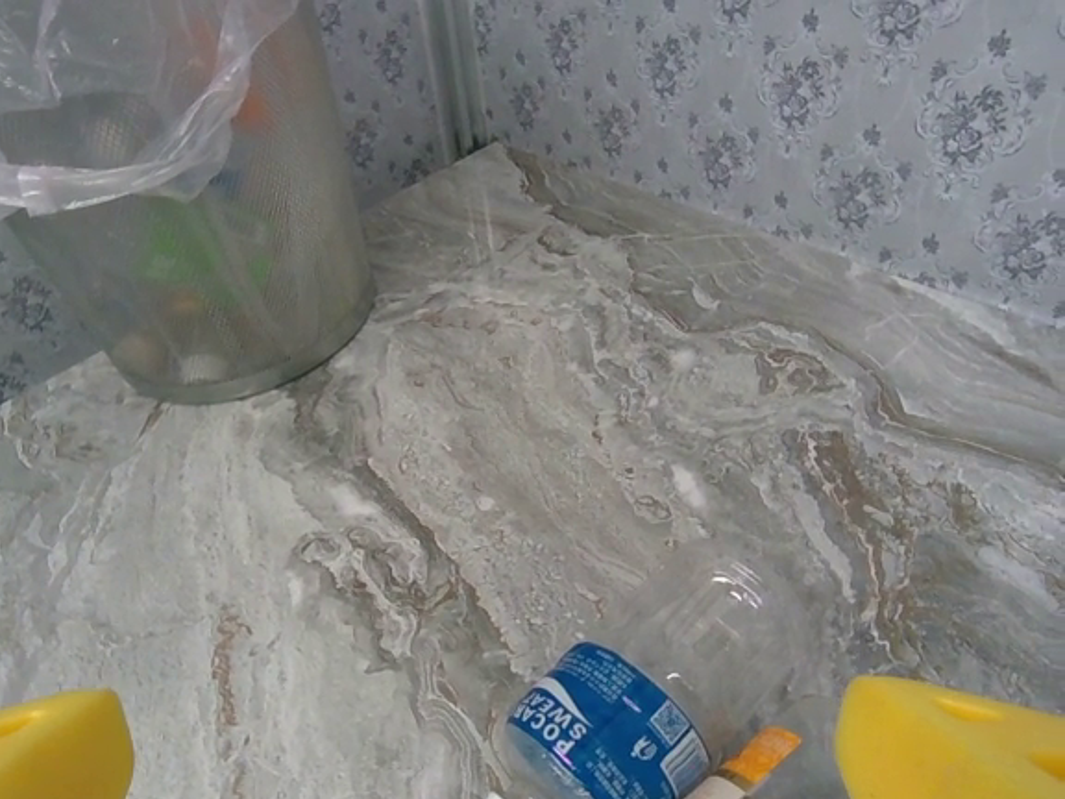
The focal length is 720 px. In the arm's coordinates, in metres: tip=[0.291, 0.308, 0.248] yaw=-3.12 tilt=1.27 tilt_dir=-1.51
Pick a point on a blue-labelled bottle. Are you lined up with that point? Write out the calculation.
Blue-labelled bottle: pixel (603, 731)
Where the gripper would land if lowered straight down: below the image
Offset right in the image ~ 0.022 m
Offset up in the image ~ 0.075 m
Image right, in the arm's axes = (cos(yaw), sin(yaw)) = (cos(-3.12), sin(-3.12)) = (-1.000, -0.022)
Image up, in the arm's axes = (-sin(yaw), cos(yaw)) = (0.022, -1.000)
Move = offset right * image right + offset up * image up = 0.022 * (-1.000, -0.022) + 0.075 * (0.022, -1.000) = (-0.020, -0.075) m
Goal = tip + move = (0.291, 0.308) + (-0.020, -0.075) = (0.271, 0.233) m
Length of the move = sqrt((-0.020)**2 + (-0.075)**2) = 0.078 m
Lined up (within 0.02 m)? 0.078 >= 0.02, so no
